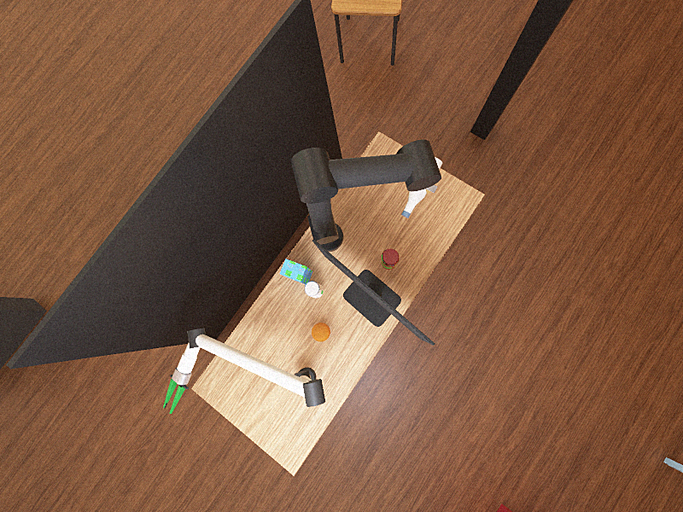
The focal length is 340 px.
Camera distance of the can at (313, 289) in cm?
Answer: It's roughly 144 cm from the lens.
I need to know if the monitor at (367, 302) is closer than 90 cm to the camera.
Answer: no
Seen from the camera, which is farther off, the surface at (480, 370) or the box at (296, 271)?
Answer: It would be the surface at (480, 370).
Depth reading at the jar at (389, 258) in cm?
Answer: That's 141 cm.
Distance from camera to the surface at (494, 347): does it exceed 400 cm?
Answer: no
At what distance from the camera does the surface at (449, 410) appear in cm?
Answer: Around 212 cm.
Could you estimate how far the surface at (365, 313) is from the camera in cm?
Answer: Estimated at 151 cm.
